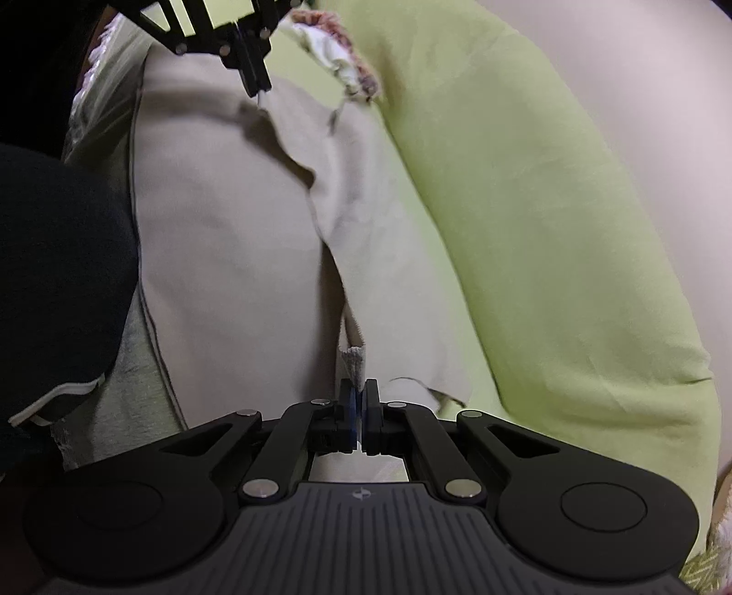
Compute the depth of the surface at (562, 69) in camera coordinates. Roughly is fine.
approximately 53 centimeters
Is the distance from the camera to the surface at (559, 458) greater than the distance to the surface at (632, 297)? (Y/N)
N
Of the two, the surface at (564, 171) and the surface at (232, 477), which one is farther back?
the surface at (564, 171)
